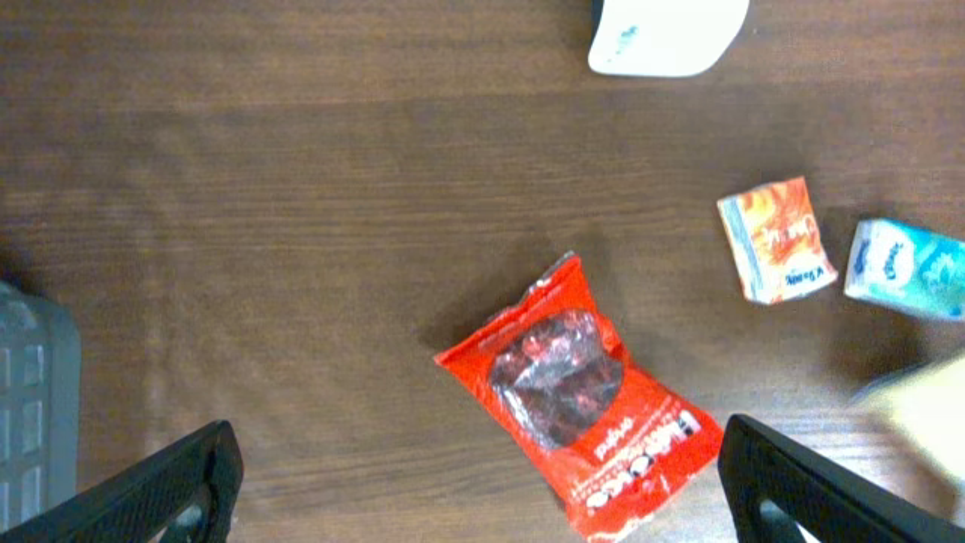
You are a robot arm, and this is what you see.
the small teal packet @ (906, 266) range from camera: 32.7 cm.
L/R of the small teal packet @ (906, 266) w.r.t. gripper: Right.
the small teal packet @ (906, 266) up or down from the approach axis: Down.
